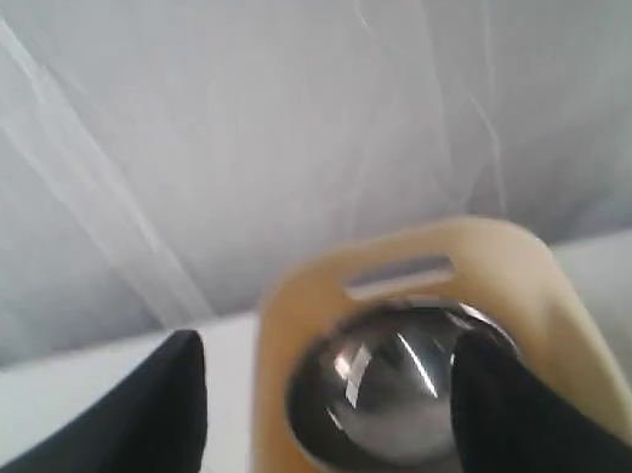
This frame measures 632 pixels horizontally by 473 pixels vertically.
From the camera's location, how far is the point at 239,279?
58.7cm

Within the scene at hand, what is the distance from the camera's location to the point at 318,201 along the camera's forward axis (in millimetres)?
518

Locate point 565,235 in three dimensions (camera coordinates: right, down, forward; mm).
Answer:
(239, -1, 573)

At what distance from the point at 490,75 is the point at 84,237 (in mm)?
368

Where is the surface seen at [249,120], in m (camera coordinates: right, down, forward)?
(-0.051, -0.089, 0.454)

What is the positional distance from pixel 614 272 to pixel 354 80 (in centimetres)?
27.1

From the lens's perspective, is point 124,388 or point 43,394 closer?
point 124,388

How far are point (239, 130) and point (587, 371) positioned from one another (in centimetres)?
29.2

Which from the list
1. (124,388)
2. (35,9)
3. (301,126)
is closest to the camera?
(124,388)

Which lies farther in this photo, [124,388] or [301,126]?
[301,126]

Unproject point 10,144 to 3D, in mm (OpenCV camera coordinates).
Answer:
(-232, -70, 458)

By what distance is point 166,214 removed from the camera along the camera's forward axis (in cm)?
52.0

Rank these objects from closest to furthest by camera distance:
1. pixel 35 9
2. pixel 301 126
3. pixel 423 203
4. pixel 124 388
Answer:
pixel 124 388 < pixel 35 9 < pixel 301 126 < pixel 423 203

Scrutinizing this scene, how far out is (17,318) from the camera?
0.597m

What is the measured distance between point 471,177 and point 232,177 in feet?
0.667

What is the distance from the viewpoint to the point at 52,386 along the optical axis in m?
0.569

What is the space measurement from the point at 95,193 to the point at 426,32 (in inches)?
11.59

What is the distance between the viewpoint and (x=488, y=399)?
0.318ft

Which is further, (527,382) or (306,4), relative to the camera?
(306,4)

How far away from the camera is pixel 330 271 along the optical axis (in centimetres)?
39.7

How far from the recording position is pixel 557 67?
44.0cm

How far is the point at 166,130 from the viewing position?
0.457m

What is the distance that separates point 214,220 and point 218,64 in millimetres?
155
